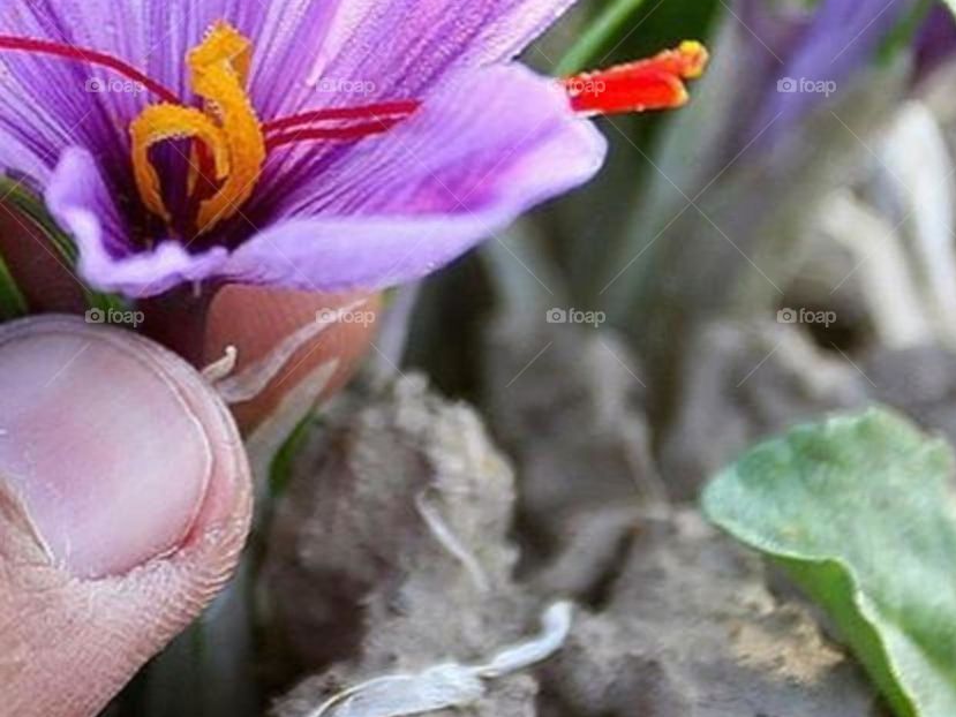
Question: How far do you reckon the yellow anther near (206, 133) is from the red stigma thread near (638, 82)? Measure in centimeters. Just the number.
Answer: 3

